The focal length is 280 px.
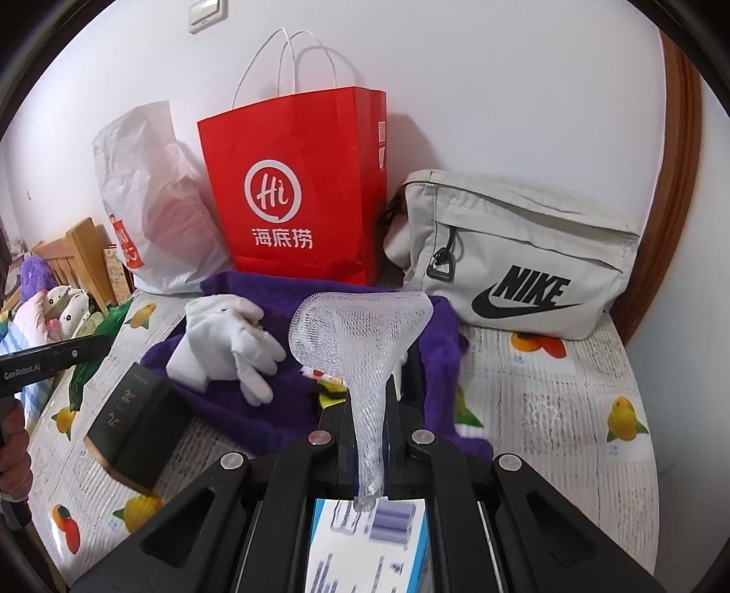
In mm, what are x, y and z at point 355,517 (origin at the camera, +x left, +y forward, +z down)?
(10, 141, 130)

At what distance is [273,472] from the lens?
0.204ft

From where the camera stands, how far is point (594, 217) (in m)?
0.25

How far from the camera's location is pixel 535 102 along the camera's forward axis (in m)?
0.26

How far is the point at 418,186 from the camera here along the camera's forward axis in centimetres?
29.8

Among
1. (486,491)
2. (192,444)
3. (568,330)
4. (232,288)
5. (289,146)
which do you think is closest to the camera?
(486,491)

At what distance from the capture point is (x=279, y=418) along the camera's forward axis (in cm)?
25.4

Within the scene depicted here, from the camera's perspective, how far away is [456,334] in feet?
0.95

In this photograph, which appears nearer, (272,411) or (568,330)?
(272,411)

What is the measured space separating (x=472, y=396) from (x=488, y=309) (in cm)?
10.6

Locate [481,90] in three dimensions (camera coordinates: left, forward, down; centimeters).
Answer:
(-15.1, 27.6, -30.1)

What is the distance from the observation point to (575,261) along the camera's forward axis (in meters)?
0.26

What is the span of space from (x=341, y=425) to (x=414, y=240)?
0.932 ft

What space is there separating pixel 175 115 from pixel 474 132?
54.6cm

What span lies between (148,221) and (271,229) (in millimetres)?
193

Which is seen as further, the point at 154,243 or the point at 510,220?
the point at 154,243

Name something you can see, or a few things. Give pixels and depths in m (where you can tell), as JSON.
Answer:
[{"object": "blue box", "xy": [365, 543], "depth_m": 0.128}, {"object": "dark box", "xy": [132, 424]}, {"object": "white glove", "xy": [233, 338], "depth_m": 0.263}, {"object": "grey Nike bag", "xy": [516, 256], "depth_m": 0.277}, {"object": "purple cloth", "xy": [274, 411], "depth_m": 0.260}, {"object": "white foam net sleeve", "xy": [361, 338]}]

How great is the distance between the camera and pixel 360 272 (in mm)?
361
